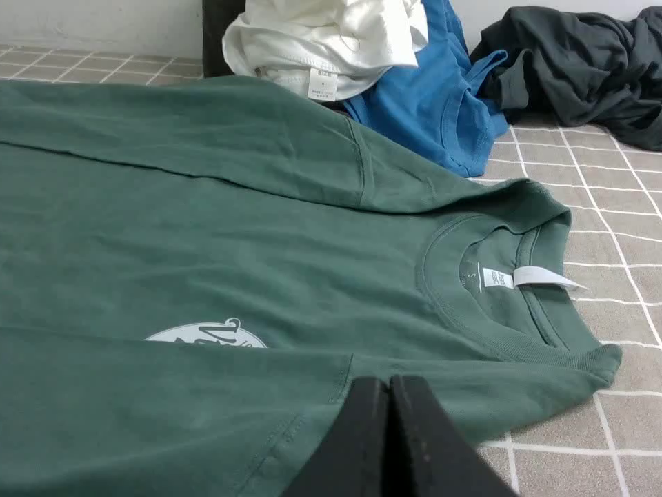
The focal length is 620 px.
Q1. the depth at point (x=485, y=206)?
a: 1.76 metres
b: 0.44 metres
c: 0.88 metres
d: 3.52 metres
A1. b

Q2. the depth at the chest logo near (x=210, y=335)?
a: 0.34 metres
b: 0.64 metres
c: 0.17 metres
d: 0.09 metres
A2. a

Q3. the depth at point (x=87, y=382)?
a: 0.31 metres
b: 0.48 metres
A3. a

